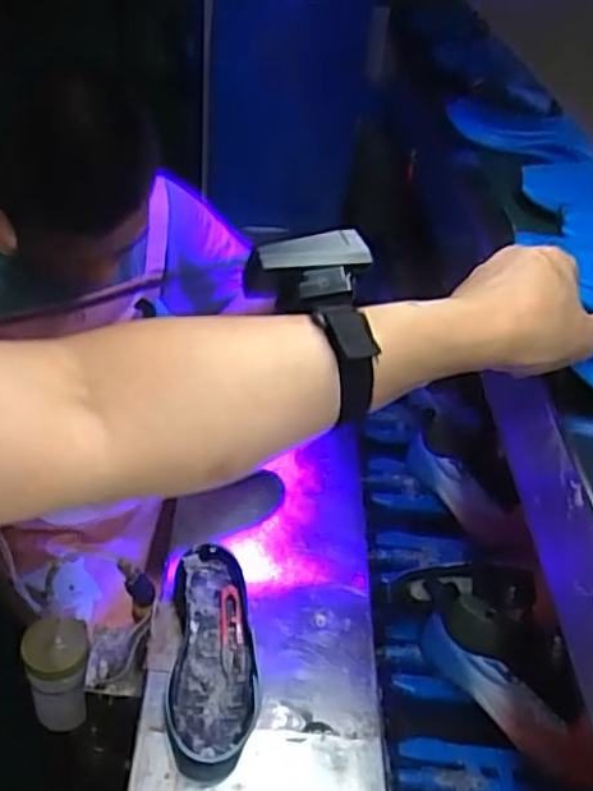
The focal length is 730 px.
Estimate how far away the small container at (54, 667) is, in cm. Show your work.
Endpoints: (55, 615), (55, 732)
Actual span ≈ 13.7 cm
Span in the image = 732 − 615 = 117 px
Distance = focal length × actual span ÷ span in the image = 730 × 13.7 ÷ 117 = 85.5 cm
